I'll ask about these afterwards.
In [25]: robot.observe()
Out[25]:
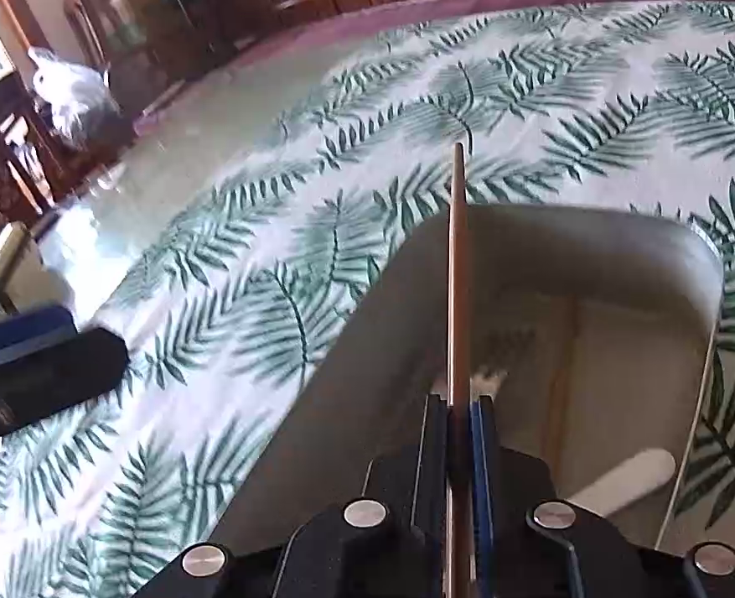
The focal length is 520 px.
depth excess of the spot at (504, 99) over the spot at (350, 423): 19 cm
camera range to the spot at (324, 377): 18 cm
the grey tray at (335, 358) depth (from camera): 18 cm
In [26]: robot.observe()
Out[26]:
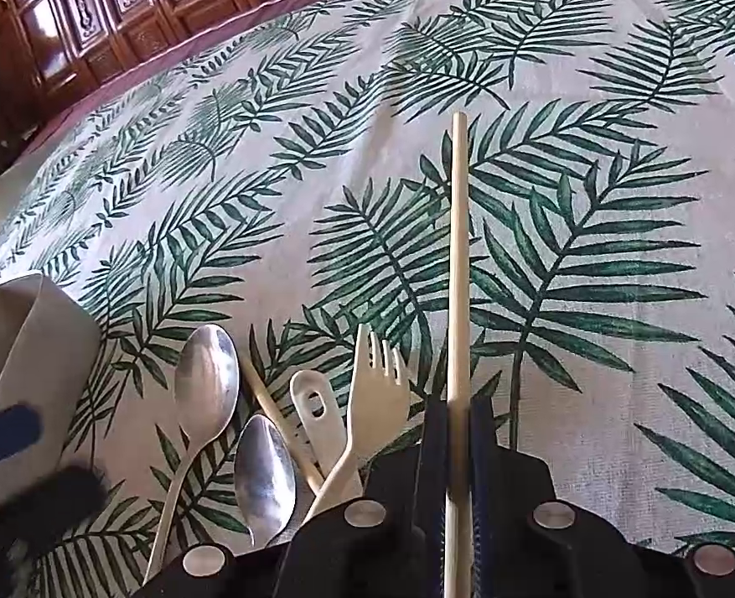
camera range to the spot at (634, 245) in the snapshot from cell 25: 17 cm
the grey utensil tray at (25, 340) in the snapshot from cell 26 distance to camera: 24 cm
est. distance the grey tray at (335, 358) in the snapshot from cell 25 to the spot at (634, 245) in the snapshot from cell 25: 11 cm
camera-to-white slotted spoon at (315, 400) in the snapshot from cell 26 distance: 18 cm
